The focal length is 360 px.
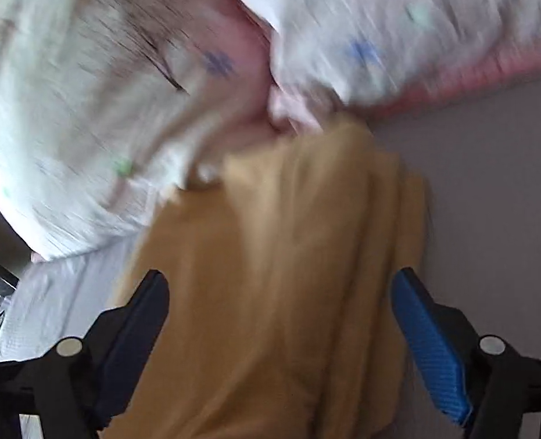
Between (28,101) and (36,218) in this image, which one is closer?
(28,101)

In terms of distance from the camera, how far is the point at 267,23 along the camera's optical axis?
0.841 ft

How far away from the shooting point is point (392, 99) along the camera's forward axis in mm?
243

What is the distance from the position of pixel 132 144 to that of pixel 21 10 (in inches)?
7.49

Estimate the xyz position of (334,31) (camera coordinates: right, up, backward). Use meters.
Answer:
(0.044, 0.129, -0.216)

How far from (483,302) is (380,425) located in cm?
6.9

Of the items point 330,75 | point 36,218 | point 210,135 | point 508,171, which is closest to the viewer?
point 508,171

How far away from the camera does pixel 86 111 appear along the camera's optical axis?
0.294m

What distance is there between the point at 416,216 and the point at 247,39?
0.654 ft

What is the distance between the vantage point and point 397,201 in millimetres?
180

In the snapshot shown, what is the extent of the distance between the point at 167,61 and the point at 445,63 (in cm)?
22.4

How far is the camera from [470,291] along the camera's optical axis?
5.50 inches

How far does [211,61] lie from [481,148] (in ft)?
0.706

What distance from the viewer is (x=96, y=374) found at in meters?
0.068

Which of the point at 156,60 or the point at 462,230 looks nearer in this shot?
the point at 462,230

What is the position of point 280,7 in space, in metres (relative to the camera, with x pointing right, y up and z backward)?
(0.006, 0.148, -0.216)

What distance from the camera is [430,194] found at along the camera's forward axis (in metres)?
0.182

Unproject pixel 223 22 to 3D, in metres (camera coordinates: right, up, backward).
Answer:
(-0.040, 0.159, -0.253)

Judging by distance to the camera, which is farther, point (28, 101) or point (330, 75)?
point (28, 101)

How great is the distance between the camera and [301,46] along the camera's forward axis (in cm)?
24.1

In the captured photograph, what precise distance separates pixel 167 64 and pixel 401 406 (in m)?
0.289

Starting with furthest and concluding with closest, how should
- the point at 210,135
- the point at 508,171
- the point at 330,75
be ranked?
the point at 210,135, the point at 330,75, the point at 508,171

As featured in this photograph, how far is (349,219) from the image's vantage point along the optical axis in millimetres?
166
